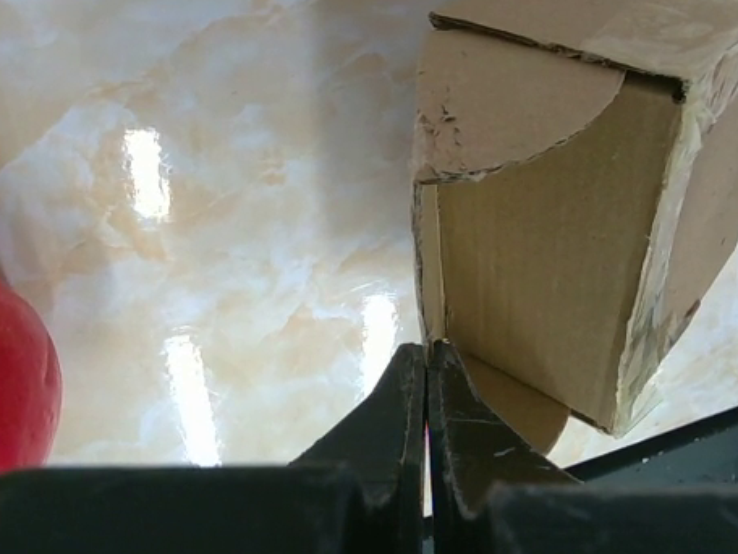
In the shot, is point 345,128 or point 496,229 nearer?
point 496,229

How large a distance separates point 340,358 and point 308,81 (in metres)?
0.114

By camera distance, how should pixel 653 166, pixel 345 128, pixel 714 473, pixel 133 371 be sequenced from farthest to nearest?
pixel 714 473 → pixel 133 371 → pixel 345 128 → pixel 653 166

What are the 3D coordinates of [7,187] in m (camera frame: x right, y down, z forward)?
(-0.098, -0.025, 0.180)

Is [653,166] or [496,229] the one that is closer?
[653,166]

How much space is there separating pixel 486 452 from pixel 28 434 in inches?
5.06

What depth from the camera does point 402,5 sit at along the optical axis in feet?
0.620

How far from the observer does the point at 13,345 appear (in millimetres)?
163

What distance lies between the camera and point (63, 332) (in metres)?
0.210

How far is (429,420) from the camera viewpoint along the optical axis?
99 mm

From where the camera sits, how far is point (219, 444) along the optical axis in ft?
0.858

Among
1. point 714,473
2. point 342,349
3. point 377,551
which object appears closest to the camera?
point 377,551

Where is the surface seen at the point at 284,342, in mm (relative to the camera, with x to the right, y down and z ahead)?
(-32, 25, 244)

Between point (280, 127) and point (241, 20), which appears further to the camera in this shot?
point (280, 127)

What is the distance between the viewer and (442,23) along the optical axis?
0.138m

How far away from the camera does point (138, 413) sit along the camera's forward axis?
23.8 cm

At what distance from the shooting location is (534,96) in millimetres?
112

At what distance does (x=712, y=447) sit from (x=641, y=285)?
36.6 centimetres

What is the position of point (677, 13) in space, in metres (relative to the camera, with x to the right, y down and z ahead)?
(0.065, -0.055, 0.127)

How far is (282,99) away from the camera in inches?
7.57

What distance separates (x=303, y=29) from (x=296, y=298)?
95 millimetres

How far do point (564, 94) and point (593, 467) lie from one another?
332mm
